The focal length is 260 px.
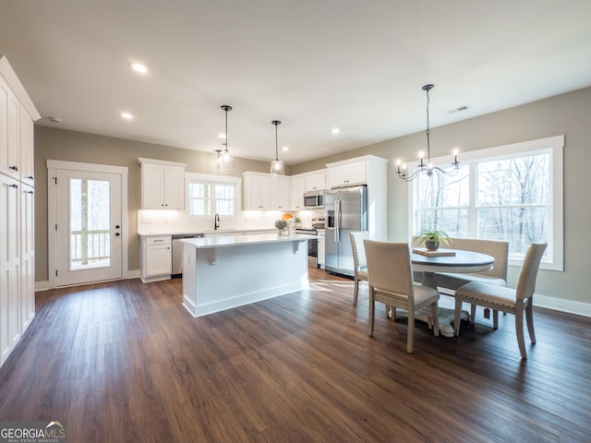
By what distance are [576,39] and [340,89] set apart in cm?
209

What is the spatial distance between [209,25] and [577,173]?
4.43 meters

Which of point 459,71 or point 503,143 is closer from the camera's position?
point 459,71

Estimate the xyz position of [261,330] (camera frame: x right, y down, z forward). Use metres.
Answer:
(-0.36, 1.17, 2.74)

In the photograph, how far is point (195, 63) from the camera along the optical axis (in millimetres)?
2533

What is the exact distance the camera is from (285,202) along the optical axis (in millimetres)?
7039

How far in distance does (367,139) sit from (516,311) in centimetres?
381

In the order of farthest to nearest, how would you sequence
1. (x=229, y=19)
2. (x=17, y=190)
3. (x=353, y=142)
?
(x=353, y=142) > (x=17, y=190) > (x=229, y=19)

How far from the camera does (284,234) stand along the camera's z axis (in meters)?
3.99

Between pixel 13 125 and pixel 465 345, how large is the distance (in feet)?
15.3

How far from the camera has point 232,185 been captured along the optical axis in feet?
21.0

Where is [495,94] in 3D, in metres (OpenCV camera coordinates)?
(2.52, -1.60, 3.21)

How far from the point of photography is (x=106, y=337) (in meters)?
2.59

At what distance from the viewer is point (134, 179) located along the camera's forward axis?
16.6 ft

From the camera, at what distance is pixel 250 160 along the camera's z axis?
262 inches

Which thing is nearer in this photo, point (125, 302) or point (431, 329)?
point (431, 329)

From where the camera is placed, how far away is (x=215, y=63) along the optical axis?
2539 millimetres

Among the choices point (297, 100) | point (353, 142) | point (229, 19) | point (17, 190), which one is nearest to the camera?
point (229, 19)

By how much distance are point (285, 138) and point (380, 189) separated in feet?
6.97

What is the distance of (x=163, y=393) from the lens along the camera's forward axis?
5.83ft

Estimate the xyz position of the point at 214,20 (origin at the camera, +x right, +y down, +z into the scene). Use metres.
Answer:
(-0.63, -1.57, 2.00)

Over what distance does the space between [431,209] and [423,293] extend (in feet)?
8.47

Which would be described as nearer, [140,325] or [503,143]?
[140,325]
